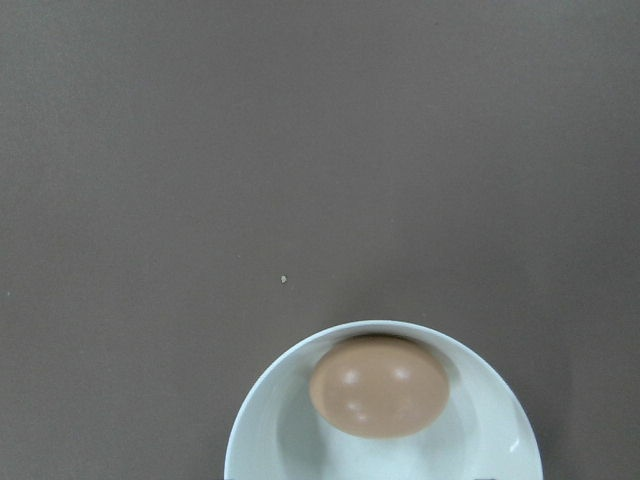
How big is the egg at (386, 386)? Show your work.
Physical size ≈ 5.9 cm
Endpoints: (309, 386), (448, 386)
Size in the image = 448 - 309 = 139 px
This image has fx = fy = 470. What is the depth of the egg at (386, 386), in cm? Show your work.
Distance from the camera = focal length · physical size / size in the image = 470 · 5.9 / 139 = 19.9 cm
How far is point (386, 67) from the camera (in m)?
0.244
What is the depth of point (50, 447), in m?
0.226
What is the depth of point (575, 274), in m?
0.229
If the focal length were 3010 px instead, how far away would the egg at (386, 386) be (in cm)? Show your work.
Distance from the camera = focal length · physical size / size in the image = 3010 · 5.9 / 139 = 127.8 cm
